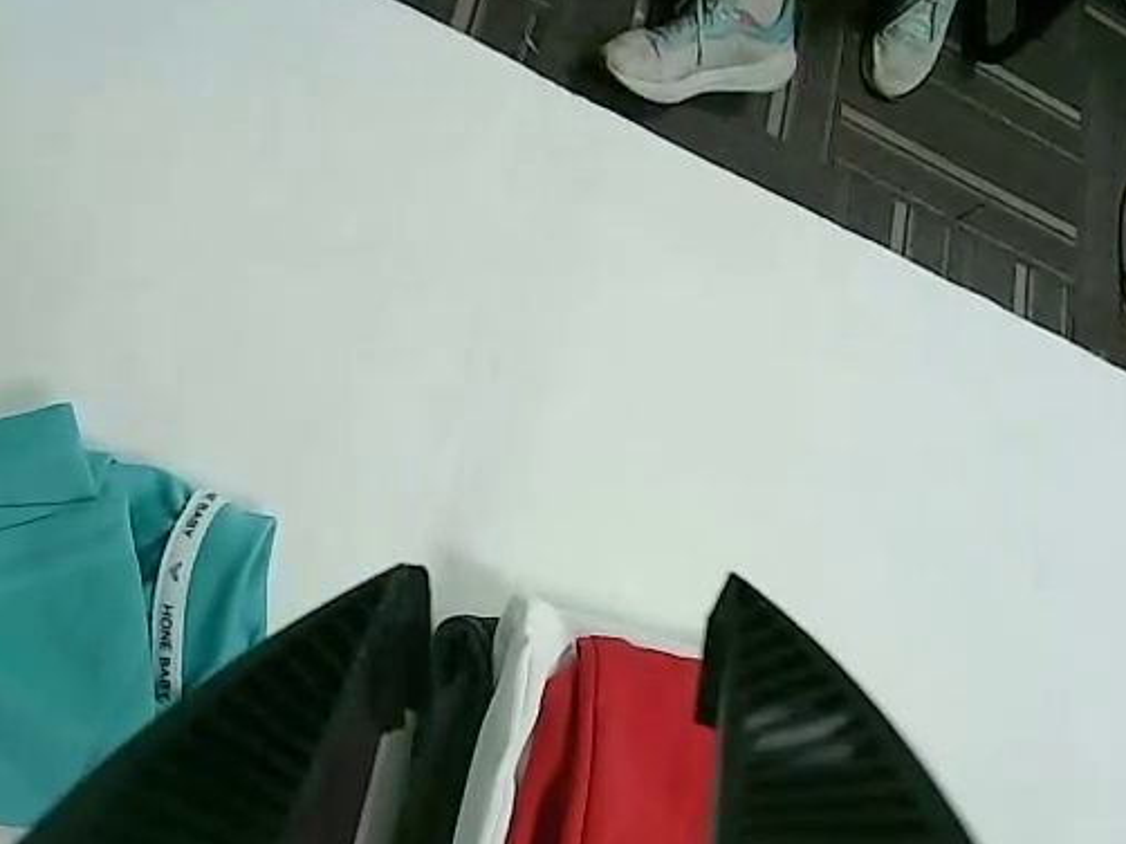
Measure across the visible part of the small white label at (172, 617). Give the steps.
Actual span ≈ 6.0 cm
Opposite edges: (155, 693), (201, 492)
Apparent span = √((201 − 155)² + (693 − 492)²) = 206 px
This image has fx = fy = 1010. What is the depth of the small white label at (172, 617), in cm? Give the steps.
Distance from the camera = focal length × actual span / apparent span = 1010 × 6.0 / 206 = 29.4 cm
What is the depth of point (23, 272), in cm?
32.6
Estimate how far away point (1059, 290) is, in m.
1.538
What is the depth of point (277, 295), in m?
0.353
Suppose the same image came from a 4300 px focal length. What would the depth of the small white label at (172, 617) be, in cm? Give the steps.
Distance from the camera = focal length × actual span / apparent span = 4300 × 6.0 / 206 = 125.2 cm
